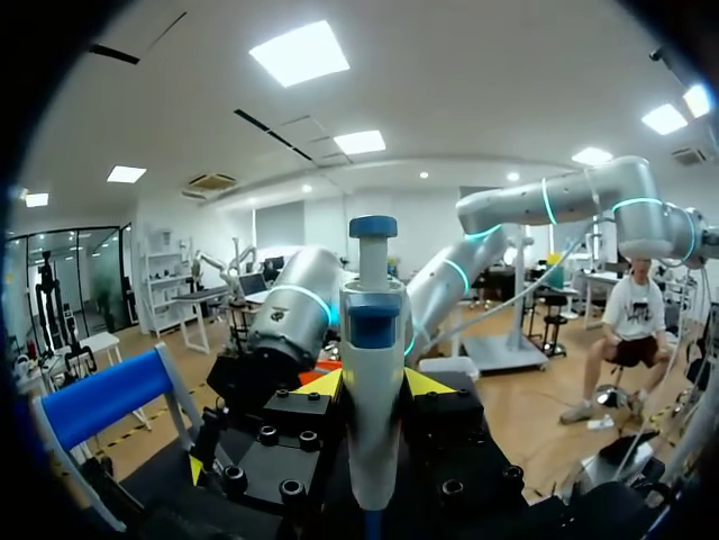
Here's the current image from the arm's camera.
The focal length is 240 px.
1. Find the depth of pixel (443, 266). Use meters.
Roughly 0.443 meters.
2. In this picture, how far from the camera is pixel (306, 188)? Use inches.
Roughly 177.3 inches.
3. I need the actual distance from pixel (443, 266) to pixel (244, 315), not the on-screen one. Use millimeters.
Roughly 1975 millimeters.
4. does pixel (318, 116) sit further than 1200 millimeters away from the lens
Yes.
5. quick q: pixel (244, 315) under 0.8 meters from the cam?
No.
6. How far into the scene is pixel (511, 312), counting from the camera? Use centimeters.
Roughly 364.1 centimeters.
